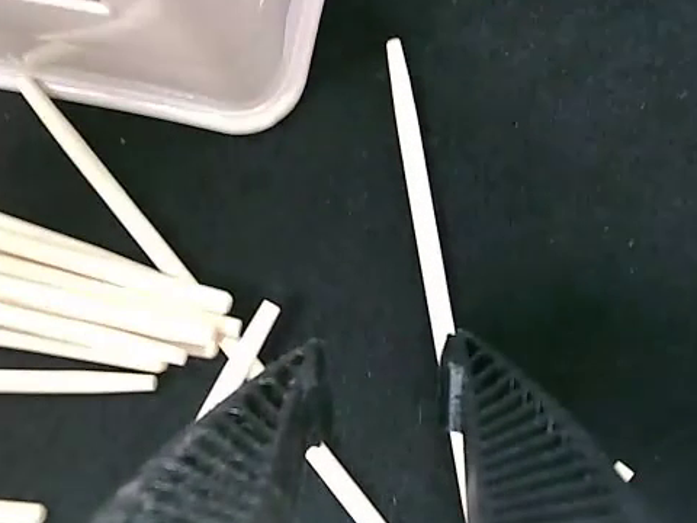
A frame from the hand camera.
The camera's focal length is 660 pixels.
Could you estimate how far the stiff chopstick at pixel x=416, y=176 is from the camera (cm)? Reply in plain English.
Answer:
The image puts the stiff chopstick at pixel x=416, y=176 at a depth of 17.4cm.
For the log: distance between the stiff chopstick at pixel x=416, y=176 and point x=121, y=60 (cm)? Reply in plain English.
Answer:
Between the stiff chopstick at pixel x=416, y=176 and point x=121, y=60, the distance is 7.6cm.
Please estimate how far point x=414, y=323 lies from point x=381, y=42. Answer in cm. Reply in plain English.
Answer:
The estimated distance from point x=381, y=42 to point x=414, y=323 is 7.7cm.
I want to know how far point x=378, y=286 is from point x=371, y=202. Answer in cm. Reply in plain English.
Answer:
The vector from point x=378, y=286 to point x=371, y=202 has a length of 2.3cm.
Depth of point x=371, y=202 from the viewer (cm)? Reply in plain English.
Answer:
The camera is separated from point x=371, y=202 by 17.5cm.
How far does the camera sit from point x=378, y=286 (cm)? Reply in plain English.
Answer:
The range from the camera to point x=378, y=286 is 17.2cm.
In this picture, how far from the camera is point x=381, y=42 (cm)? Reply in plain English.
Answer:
Looking through the camera, point x=381, y=42 is about 18.1cm away.
